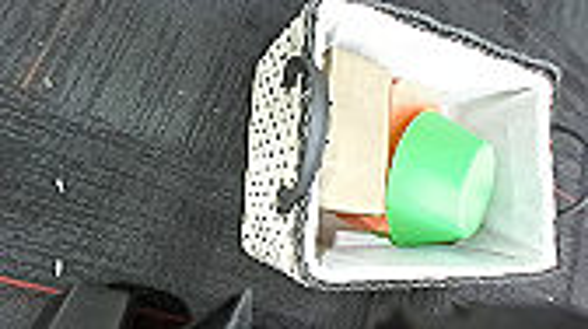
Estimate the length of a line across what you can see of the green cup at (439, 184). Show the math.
Actual size ≈ 16.4 cm
Edges: (439, 117), (439, 239)
Size in pixels = 239 − 117 = 122 px
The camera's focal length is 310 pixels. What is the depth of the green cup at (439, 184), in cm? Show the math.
Distance from the camera = focal length × actual size ÷ size in pixels = 310 × 16.4 ÷ 122 = 41.7 cm
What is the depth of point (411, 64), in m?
0.421
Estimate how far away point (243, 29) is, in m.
0.455
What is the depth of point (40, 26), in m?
0.356
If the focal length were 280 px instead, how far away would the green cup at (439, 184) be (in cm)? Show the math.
Distance from the camera = focal length × actual size ÷ size in pixels = 280 × 16.4 ÷ 122 = 37.6 cm
